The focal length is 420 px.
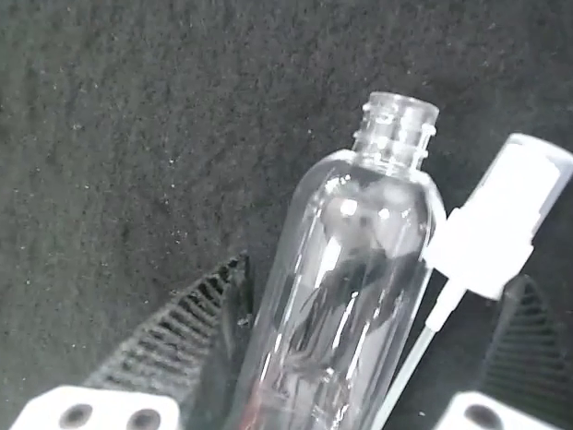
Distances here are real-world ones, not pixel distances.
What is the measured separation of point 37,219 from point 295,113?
0.118 m

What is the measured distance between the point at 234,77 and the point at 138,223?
0.218 feet

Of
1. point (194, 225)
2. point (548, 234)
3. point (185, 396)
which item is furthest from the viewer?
point (194, 225)

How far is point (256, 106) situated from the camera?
5.63 inches

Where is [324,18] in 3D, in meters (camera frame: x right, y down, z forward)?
(0.012, -0.062, 0.133)

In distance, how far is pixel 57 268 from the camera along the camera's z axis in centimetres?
17.6

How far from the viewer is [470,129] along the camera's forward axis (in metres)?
0.125

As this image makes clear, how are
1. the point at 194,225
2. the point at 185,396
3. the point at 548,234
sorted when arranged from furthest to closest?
the point at 194,225, the point at 548,234, the point at 185,396

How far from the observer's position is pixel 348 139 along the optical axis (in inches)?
5.34

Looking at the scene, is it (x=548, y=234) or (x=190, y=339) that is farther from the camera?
(x=548, y=234)

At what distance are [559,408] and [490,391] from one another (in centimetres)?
1.2

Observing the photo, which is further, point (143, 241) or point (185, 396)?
point (143, 241)

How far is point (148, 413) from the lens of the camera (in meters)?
0.075

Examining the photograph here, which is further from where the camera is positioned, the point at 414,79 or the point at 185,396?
the point at 414,79

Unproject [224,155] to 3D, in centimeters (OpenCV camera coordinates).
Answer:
(-2.2, -2.1, 14.9)

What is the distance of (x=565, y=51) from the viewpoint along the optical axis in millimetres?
116

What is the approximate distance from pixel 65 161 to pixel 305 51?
0.342 feet

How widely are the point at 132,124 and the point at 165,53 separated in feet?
0.094

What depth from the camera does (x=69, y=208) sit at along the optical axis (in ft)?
0.556

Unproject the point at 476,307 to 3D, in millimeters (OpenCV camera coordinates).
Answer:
(59, 29, 131)

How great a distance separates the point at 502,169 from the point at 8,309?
204mm

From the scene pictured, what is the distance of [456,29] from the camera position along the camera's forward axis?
0.123m

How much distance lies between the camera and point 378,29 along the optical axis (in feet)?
0.422
